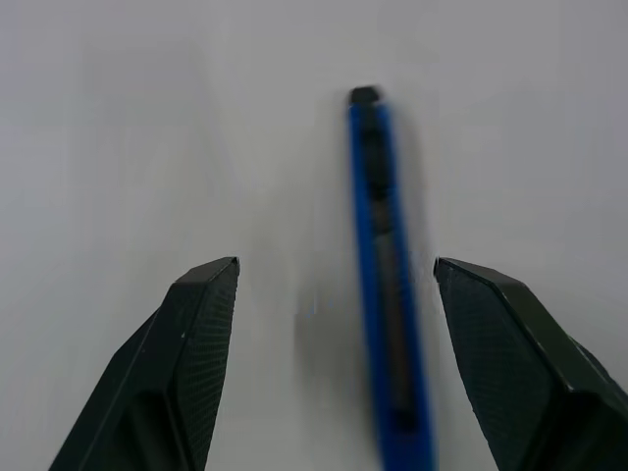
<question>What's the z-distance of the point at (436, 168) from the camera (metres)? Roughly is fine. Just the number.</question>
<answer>0.13</answer>
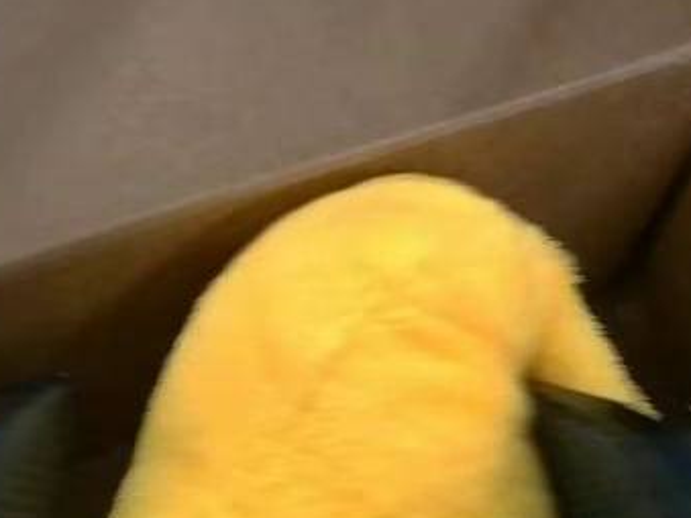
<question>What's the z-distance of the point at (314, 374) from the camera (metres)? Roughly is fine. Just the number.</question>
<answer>0.08</answer>
